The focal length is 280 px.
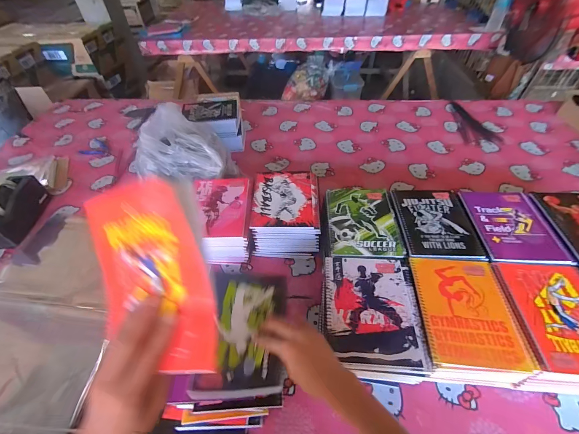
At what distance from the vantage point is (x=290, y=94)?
236.2cm

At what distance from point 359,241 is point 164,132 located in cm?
64.7

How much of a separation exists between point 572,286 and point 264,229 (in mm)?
618

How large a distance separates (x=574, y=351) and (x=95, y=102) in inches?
74.64

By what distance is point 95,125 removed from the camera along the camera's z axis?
48.06 inches

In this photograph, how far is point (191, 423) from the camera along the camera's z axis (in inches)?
19.12

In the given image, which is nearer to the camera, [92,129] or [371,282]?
[371,282]

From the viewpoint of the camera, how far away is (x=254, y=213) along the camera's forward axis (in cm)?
67.5

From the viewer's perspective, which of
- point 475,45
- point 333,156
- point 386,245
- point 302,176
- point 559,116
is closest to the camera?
point 386,245

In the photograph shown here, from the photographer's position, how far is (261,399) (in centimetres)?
47.7

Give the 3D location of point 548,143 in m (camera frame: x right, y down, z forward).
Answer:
(0.926, -0.263, 1.023)

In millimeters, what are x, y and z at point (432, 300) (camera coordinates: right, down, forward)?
(263, 154, 523)

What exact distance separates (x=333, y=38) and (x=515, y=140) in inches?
58.84

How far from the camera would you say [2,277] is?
2.362 ft

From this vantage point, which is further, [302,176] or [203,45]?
[203,45]

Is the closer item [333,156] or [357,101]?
[333,156]

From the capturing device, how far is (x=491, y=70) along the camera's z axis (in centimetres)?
187.2

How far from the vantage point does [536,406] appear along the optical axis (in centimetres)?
52.0

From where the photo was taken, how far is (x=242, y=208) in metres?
0.69

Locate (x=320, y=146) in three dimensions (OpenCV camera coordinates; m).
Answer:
(0.119, -0.266, 1.068)

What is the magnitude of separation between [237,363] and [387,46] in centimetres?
231.7

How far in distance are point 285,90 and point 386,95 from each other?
34.64 inches

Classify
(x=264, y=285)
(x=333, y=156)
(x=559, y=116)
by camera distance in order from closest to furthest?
(x=264, y=285) → (x=333, y=156) → (x=559, y=116)
